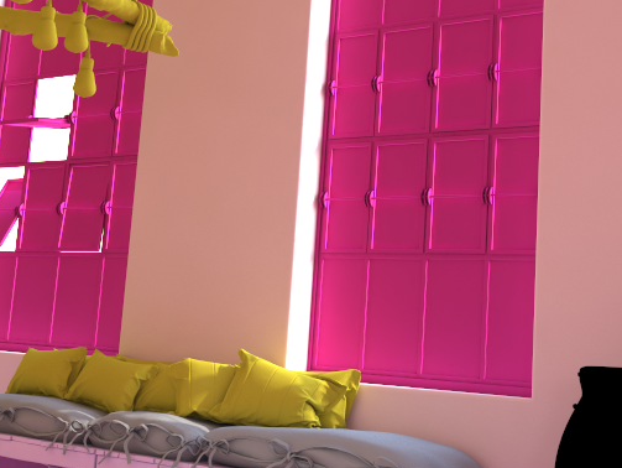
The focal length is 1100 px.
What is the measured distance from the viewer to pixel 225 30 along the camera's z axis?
596cm

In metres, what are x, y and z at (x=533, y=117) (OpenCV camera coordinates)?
(1.02, -0.55, 5.21)

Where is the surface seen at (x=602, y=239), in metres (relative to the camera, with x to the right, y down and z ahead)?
(1.21, 0.02, 4.75)

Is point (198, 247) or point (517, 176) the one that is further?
point (198, 247)

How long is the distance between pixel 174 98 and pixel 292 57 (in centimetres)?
78

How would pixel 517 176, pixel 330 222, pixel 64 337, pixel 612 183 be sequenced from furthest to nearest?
pixel 64 337 > pixel 330 222 > pixel 517 176 > pixel 612 183

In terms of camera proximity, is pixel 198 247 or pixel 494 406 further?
pixel 198 247

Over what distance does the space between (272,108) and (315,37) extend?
43cm

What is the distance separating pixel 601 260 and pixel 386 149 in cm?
130

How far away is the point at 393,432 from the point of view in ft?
16.8

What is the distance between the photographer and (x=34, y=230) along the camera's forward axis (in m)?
6.81

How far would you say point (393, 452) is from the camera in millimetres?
4305

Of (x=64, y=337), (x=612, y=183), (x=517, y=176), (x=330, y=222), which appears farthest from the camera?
(x=64, y=337)

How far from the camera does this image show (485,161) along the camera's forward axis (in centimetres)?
529

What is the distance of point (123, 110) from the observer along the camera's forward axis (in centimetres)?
656

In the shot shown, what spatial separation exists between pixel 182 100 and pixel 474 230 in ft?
5.94

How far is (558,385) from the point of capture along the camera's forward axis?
4758 mm

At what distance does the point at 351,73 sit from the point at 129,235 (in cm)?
166

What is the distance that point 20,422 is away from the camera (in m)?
5.29

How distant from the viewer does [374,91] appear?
18.6 feet

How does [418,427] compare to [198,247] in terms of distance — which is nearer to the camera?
[418,427]

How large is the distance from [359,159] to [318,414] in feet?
4.49

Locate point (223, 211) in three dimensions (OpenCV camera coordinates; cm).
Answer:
(-46, -12, 579)
